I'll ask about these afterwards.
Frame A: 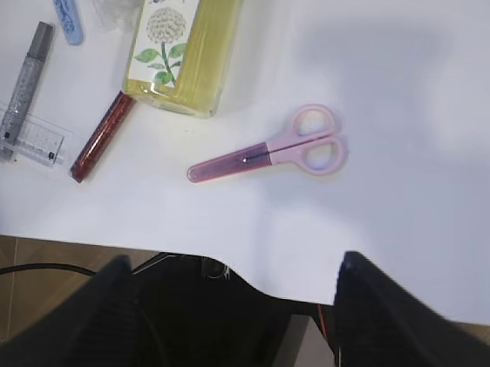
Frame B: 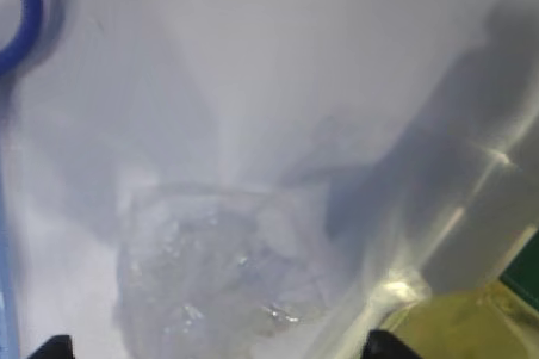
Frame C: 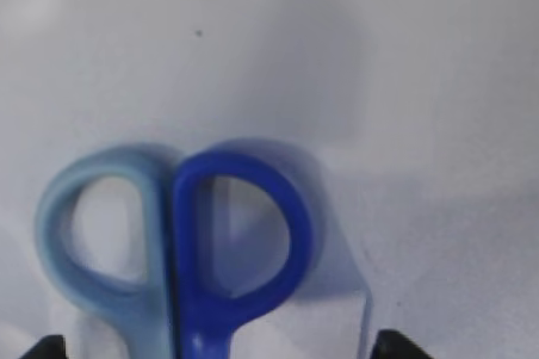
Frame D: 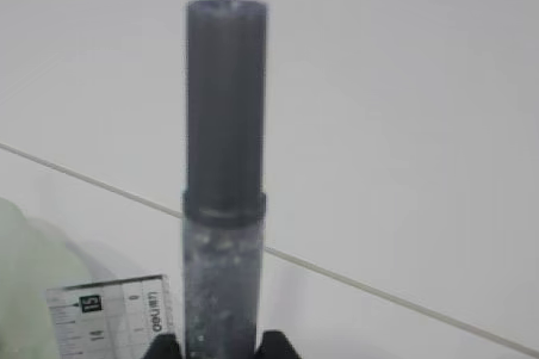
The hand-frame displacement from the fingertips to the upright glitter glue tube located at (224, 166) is 0.1 centimeters right, 4.5 centimeters up and 1.4 centimeters back.
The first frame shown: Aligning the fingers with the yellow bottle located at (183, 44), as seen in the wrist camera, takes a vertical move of 3.4 centimeters up.
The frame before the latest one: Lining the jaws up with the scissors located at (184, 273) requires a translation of 0.6 centimeters left and 2.0 centimeters up.
